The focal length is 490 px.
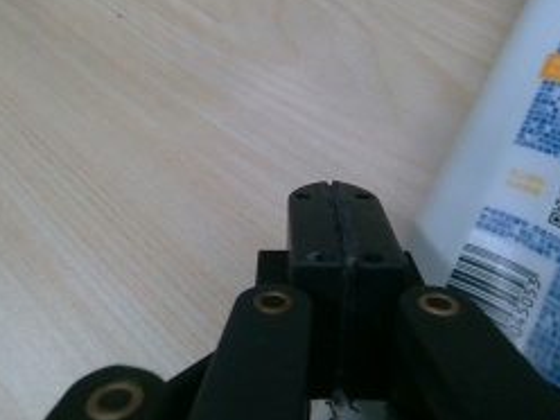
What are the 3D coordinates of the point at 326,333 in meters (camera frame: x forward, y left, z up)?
(0.078, -0.007, -0.019)

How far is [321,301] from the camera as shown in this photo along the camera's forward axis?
0.08m

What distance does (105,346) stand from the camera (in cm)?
13.3

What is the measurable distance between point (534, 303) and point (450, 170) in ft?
0.12

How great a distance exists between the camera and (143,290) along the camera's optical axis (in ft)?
0.45

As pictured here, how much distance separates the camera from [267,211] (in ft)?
0.46

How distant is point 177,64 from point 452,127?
9.3cm

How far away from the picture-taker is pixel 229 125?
0.505 ft

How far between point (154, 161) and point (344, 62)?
0.07 meters

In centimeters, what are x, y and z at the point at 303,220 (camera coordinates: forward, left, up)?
(8.9, -0.4, -0.2)

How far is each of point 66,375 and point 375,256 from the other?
97mm

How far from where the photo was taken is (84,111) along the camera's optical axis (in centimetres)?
16.4

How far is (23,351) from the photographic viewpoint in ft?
0.45

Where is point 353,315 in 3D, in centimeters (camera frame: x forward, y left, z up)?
(7.7, -1.1, -1.6)

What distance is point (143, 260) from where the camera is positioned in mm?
141

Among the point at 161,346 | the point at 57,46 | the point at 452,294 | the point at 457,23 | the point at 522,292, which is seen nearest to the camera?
the point at 452,294

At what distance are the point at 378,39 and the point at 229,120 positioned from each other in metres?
0.06

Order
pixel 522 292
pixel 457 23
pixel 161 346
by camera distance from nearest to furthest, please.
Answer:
pixel 522 292, pixel 161 346, pixel 457 23

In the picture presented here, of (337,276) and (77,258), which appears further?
(77,258)

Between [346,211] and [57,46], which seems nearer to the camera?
[346,211]

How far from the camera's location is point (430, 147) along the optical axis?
0.14 meters

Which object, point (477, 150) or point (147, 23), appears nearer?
point (477, 150)

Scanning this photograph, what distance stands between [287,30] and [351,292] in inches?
4.55
